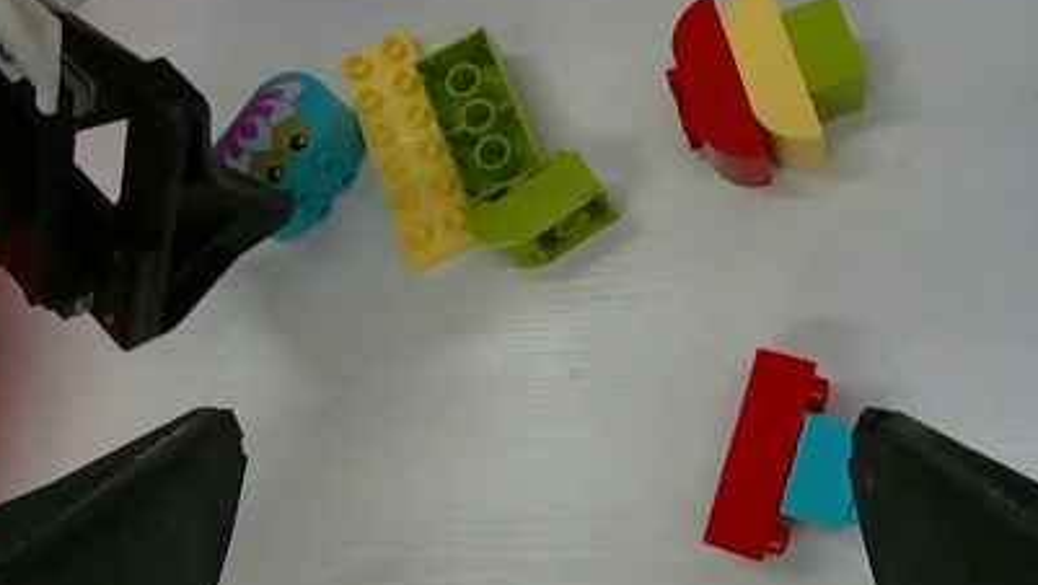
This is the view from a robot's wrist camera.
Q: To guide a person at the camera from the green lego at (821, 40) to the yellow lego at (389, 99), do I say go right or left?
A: left
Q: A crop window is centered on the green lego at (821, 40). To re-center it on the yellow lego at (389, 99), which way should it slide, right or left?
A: left
